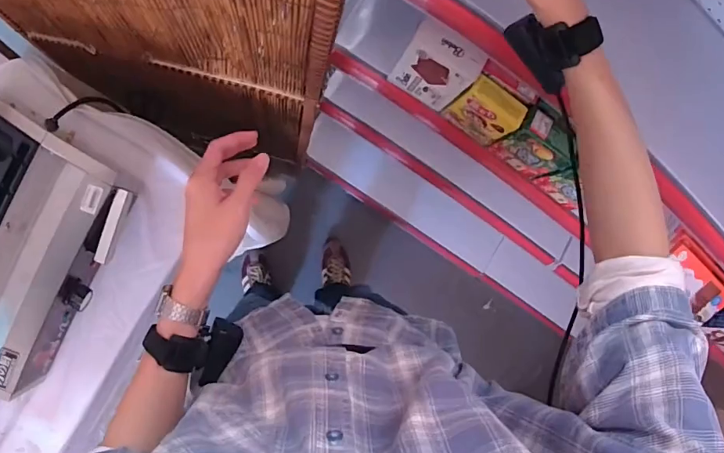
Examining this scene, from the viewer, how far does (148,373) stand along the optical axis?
1.310 feet

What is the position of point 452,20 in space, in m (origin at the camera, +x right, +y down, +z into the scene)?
(0.099, -0.212, 0.465)

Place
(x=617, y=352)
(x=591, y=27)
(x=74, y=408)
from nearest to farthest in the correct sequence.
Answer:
1. (x=617, y=352)
2. (x=591, y=27)
3. (x=74, y=408)

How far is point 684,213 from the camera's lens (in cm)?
48.1

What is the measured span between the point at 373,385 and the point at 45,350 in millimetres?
447

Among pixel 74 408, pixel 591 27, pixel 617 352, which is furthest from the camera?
pixel 74 408

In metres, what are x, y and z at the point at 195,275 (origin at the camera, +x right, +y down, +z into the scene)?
(-0.147, 0.046, 0.410)

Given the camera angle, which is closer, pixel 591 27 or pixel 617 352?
pixel 617 352

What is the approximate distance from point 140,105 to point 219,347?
59.3 cm

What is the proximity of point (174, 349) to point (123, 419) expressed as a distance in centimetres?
8.8

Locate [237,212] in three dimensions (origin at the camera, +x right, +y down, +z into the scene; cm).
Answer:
(-11.1, -1.2, 42.0)

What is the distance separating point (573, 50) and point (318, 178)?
4.107 ft

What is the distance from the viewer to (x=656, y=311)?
0.299 meters

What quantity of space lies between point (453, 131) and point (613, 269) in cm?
45.1

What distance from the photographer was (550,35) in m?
0.342

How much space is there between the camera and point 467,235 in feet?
4.767

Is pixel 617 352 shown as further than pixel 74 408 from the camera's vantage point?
No

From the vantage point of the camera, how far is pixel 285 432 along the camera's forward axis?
0.327 metres

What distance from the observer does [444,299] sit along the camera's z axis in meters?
1.729

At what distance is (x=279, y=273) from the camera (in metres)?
1.511

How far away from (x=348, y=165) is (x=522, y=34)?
116.8 cm

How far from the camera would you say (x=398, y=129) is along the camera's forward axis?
1.027 metres
